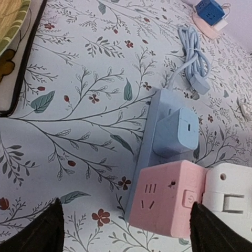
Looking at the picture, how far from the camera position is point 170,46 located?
0.323 m

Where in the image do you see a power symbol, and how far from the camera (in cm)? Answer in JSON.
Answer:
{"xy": [189, 198], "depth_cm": 11.7}

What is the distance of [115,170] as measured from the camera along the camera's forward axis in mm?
192

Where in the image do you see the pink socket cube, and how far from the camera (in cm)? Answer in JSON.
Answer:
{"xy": [159, 205], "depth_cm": 12.5}

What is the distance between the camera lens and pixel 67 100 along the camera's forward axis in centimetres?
19.1

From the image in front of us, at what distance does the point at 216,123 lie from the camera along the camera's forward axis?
31.5cm

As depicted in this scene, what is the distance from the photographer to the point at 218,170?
0.123 m

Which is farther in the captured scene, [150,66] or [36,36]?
[150,66]

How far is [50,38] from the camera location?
0.203 metres

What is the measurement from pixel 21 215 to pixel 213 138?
308mm

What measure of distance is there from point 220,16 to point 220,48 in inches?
4.22

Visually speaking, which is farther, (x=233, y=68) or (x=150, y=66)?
(x=233, y=68)

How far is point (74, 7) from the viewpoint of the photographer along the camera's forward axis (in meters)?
0.241

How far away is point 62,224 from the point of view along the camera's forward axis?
92 mm

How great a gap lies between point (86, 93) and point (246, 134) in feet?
1.266

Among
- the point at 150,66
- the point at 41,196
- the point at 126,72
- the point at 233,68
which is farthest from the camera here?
the point at 233,68

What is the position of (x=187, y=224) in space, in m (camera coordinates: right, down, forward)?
(0.044, 0.071, 0.109)

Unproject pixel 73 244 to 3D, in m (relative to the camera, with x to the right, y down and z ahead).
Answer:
(-0.051, 0.117, 0.144)

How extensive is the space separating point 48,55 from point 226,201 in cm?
23.8
